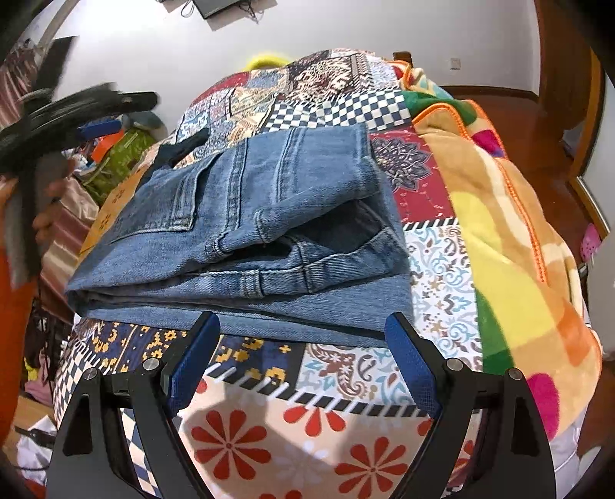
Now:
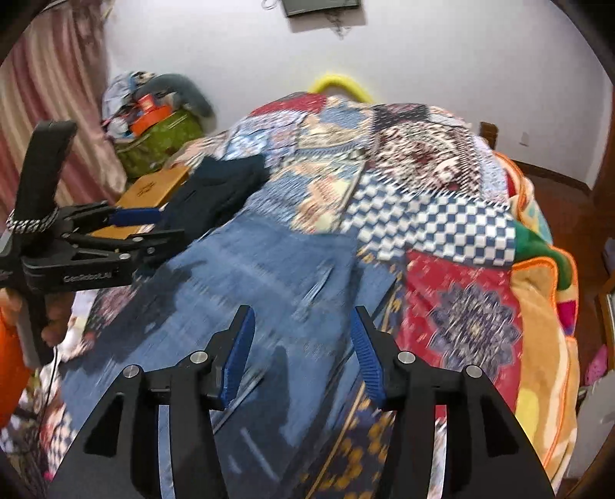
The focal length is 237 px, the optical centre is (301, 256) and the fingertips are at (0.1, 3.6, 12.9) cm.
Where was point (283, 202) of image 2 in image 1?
[218, 139]
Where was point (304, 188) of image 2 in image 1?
[233, 125]
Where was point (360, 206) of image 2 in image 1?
[274, 122]
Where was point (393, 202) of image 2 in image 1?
[300, 113]
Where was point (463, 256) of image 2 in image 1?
[367, 129]
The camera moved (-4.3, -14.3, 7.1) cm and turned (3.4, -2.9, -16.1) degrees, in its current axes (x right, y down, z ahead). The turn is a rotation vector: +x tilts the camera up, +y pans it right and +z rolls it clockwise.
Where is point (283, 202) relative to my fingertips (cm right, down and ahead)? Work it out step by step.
Match in image 1: (218, 139)
Lens distortion: too large to triangulate
Depth by eye: about 31.2 cm
Right of the camera: about -2.5 cm
Down from the camera: about -7.2 cm
From the fingertips = (right, down, depth) - fingertips = (-2.5, -7.2, 31.2) - (0.1, 3.6, 12.9) = (-2.6, -10.8, 18.3) cm
Between the fingers? no
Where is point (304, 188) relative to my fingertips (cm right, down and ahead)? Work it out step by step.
Match in image 1: (233, 125)
Lens distortion: too large to triangulate
Depth by eye: about 31.9 cm
Right of the camera: about 0.4 cm
Down from the camera: about -9.4 cm
From the fingertips = (right, down, depth) - fingertips = (0.4, -9.4, 31.9) - (0.1, 3.6, 12.9) = (0.3, -13.0, 19.0) cm
Between the fingers? no
